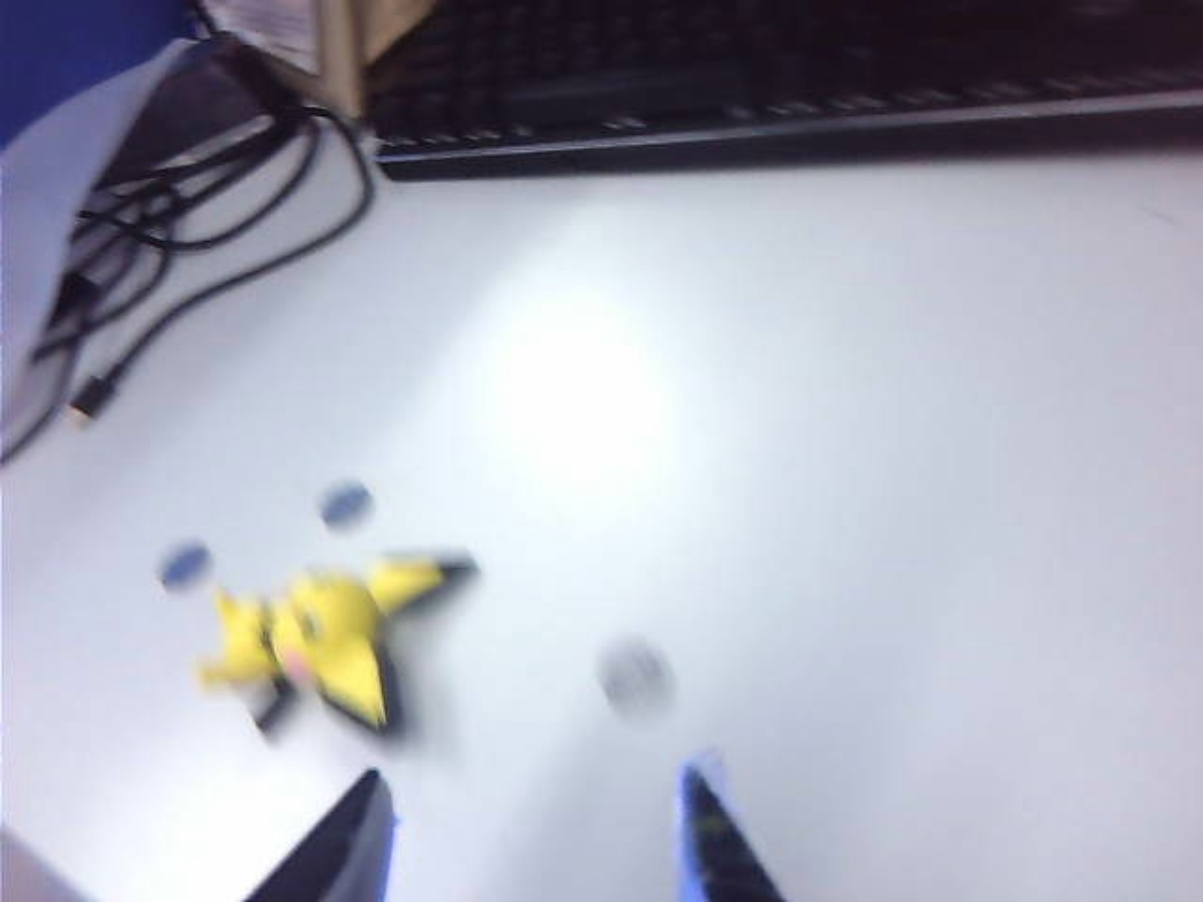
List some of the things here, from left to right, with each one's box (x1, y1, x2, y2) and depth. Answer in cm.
- blue oval button: [160, 541, 212, 590]; 30.7 cm
- yellow pikachu toy: [199, 558, 474, 733]; 24.4 cm
- blue oval button: [320, 481, 372, 530]; 30.4 cm
- black keyboard: [368, 0, 1203, 179]; 38.2 cm
- silver coin: [598, 639, 675, 718]; 23.8 cm

